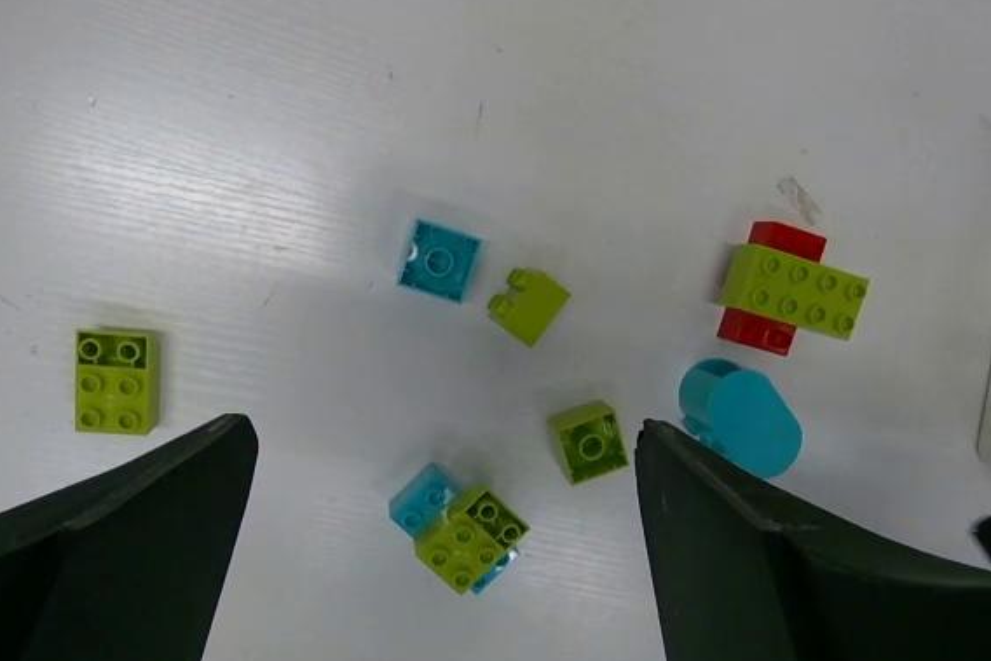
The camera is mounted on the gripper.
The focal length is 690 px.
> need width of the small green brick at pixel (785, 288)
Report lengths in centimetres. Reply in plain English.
Something like 3.0 cm.
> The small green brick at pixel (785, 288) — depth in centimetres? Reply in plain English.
Roughly 32.5 cm from the viewpoint.
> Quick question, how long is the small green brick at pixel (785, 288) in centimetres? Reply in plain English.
Maybe 6.7 cm.
